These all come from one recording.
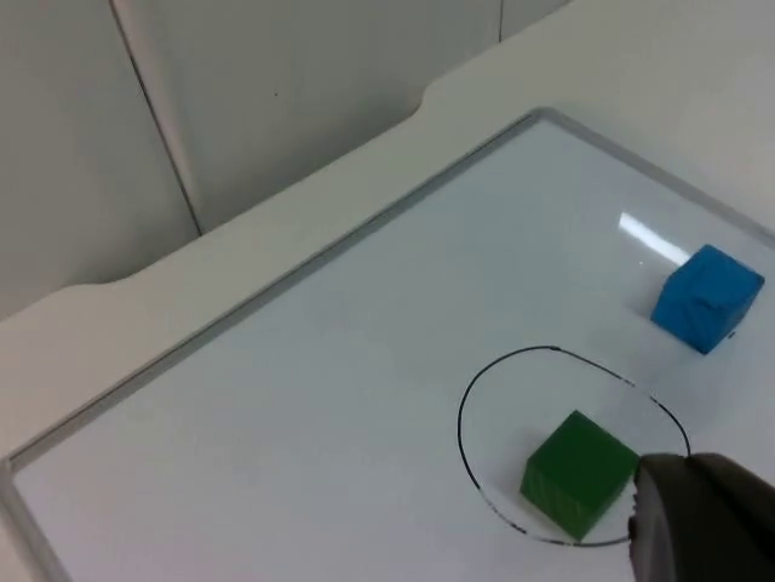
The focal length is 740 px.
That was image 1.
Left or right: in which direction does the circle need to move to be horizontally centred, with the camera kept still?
left

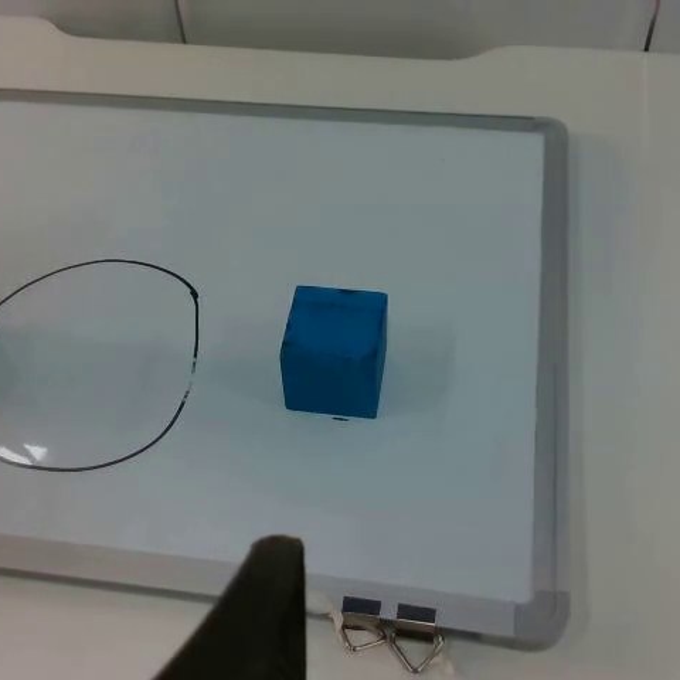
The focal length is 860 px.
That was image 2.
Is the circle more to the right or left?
left

